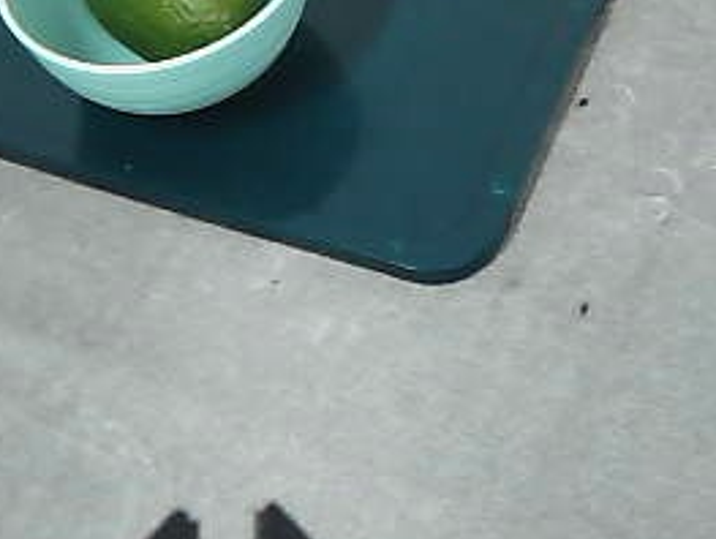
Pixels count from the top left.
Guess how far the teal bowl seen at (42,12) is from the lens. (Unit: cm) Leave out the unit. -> 44.8
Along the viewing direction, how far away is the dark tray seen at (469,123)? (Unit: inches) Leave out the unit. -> 17.7
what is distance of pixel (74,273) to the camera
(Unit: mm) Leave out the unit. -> 439
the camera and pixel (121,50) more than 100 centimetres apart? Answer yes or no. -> no
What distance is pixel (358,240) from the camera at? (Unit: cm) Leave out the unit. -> 42.6
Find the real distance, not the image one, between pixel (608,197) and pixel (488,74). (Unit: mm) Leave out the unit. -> 67
